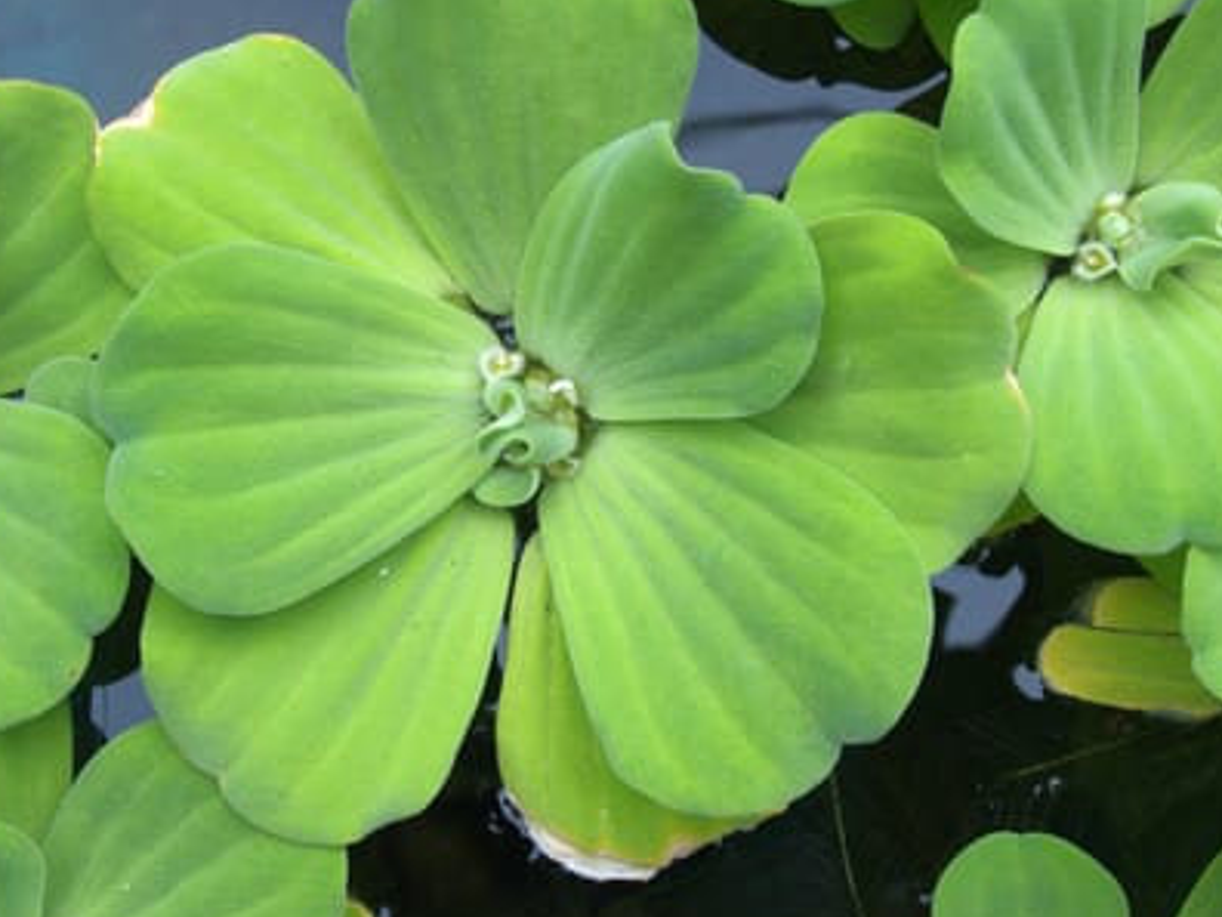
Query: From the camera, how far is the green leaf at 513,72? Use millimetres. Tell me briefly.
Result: 420 mm.
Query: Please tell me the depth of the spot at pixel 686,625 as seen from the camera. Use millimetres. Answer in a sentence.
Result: Its depth is about 412 mm.
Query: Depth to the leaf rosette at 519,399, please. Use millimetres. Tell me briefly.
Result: Around 420 mm.
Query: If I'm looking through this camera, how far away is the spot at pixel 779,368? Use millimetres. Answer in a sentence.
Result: I'd estimate 404 mm.
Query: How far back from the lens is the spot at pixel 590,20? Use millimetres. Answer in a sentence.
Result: The spot at pixel 590,20 sits about 417 mm away.
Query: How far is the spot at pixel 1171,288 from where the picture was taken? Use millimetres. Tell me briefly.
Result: 433 mm or so.
